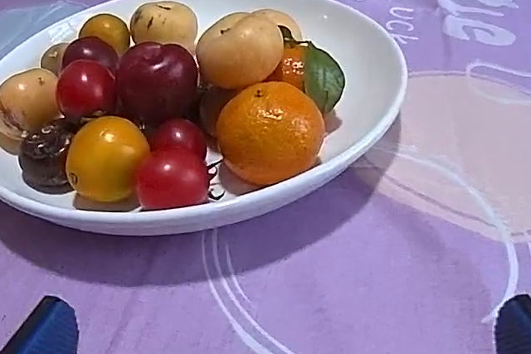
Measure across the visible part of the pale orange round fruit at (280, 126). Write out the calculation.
Real size ~ 4.7 cm
Edge pixels: (221, 154), (318, 109)
Size in pixels = sqrt((318 - 221)**2 + (154 - 109)**2) = 107 px
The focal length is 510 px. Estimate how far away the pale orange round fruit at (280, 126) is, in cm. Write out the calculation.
Depth = focal length * real size / size in pixels = 510 * 4.7 / 107 = 22.4 cm
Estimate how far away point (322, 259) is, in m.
0.21
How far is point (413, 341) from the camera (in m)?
0.18
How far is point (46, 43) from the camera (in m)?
0.33
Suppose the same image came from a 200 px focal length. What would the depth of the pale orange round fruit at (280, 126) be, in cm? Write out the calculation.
Depth = focal length * real size / size in pixels = 200 * 4.7 / 107 = 8.8 cm
